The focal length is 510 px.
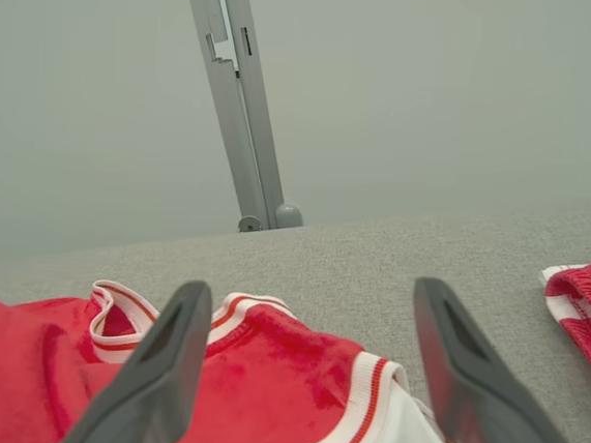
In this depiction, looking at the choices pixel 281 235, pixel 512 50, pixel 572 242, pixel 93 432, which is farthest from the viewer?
pixel 512 50

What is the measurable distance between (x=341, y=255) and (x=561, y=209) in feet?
0.639

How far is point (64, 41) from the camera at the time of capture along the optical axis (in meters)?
0.686

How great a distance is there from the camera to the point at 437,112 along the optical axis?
28.00 inches

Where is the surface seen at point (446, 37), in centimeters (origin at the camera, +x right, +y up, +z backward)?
(19.2, 23.3, -66.7)

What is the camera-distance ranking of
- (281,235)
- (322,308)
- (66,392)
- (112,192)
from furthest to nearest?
1. (112,192)
2. (281,235)
3. (322,308)
4. (66,392)

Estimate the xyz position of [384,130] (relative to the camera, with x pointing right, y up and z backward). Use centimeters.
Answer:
(12.4, 12.5, -72.7)

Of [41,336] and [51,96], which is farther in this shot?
[51,96]

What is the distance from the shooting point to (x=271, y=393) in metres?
0.201

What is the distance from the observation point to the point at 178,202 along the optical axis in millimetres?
783

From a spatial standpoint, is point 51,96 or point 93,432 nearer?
point 93,432

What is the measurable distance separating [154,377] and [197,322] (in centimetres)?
1.7

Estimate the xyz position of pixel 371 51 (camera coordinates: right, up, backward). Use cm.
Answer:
(9.8, 22.0, -68.0)

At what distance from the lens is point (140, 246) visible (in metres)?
0.475

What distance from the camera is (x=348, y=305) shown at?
0.336m

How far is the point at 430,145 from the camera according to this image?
732 mm

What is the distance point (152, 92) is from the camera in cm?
71.1

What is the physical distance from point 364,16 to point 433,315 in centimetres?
63.4

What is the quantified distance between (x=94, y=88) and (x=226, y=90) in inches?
7.15

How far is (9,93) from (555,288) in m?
0.731

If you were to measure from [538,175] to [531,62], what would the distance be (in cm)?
16.2

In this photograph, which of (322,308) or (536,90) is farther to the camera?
(536,90)

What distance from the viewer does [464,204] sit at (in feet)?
2.520
